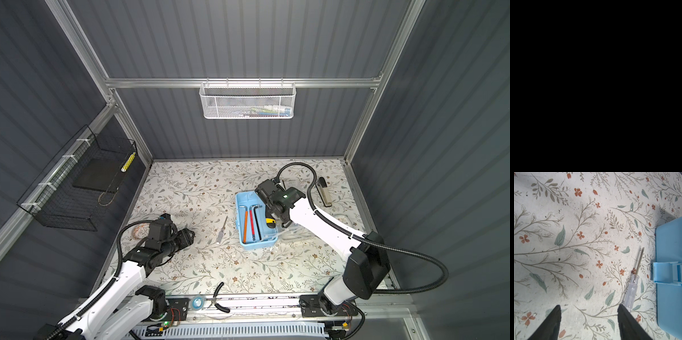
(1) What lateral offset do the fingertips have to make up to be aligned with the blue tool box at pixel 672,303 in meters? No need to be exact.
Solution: Right 0.18 metres
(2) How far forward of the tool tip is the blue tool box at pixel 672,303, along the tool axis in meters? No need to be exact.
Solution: 0.08 metres
